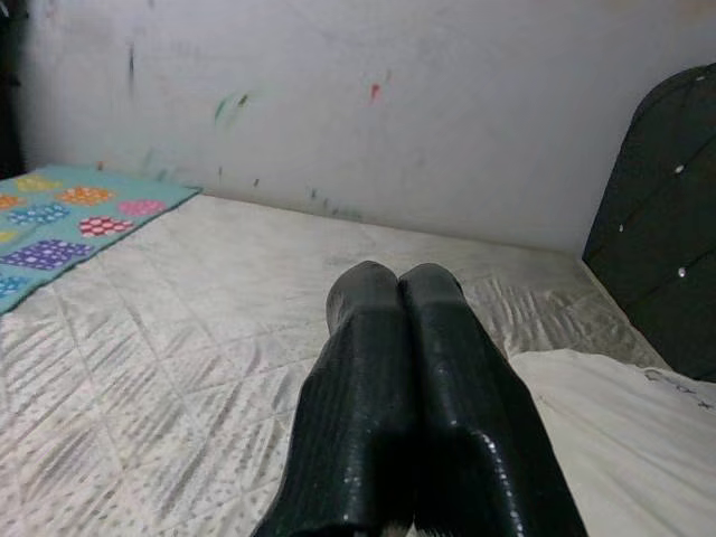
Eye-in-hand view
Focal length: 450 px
1. So which is further, the point at (121,492) or the point at (125,237)?
the point at (125,237)
2. If I drew a straight line from the point at (125,237) to the point at (93,224), how long would it be? (in millimetres)
112 millimetres
3. What's the depth of the point at (110,190) in this frame? (in millimetres)
1341 millimetres
